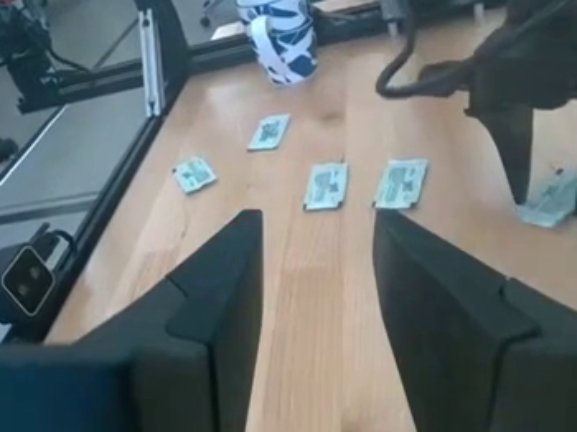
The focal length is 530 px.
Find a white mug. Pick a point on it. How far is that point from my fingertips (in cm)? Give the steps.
Where the fingertips would meet: pixel (324, 242), depth ~ 10.9 cm
White mug: pixel (272, 4), depth ~ 60.9 cm
Forward = object depth - fingertip depth = 60.9 - 10.9 = 50.0 cm
Right of the fingertips ~ -1.0 cm
Down from the fingertips ~ -18.7 cm
Distance = sqrt(forward**2 + right**2 + down**2) = sqrt(50.0**2 + (-1.0)**2 + (-18.7)**2) = 53.4 cm
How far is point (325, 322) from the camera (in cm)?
34.5
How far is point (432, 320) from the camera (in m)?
0.077
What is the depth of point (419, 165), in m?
0.451
